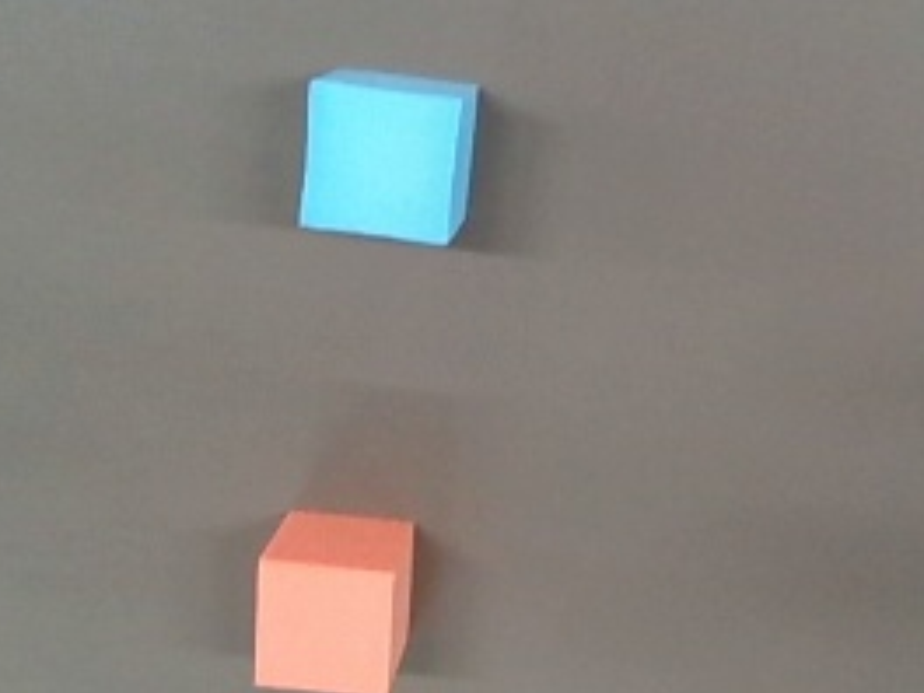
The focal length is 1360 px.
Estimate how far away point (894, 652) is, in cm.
67.0
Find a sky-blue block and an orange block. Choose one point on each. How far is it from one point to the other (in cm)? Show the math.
Sky-blue block: at (386, 134), depth ≈ 54.1 cm
Orange block: at (330, 572), depth ≈ 59.5 cm
Difference in the image plane ≈ 18.6 cm
Depth difference = 59.5 - 54.1 = 5.4 cm
Distance = √(difference in the image plane² + depth difference²) = √(18.6² + 5.4²) = 19.4 cm
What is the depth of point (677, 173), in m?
0.603
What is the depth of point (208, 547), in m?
0.653
